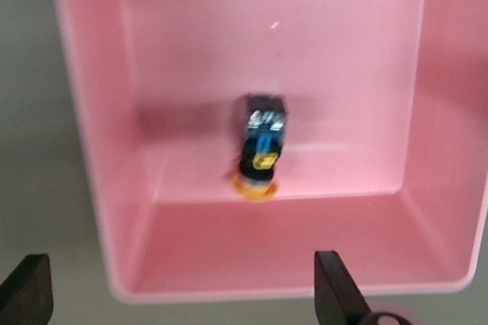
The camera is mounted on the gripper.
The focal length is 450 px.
Query: how far sideways is the bin @ [73, 50] from the tool tip
Result: left: 6.5cm
Query: Give the distance from the end effector fingertips to the button @ [262, 148].
Result: about 18.2cm
Query: State the up/down offset of the bin @ [73, 50] from the gripper's pointing line in the end effector's frame.
Result: up: 7.6cm
Query: Is the bin @ [73, 50] still farther away than 6.4cm along the line the tool tip is pointing? True or false?
Result: true
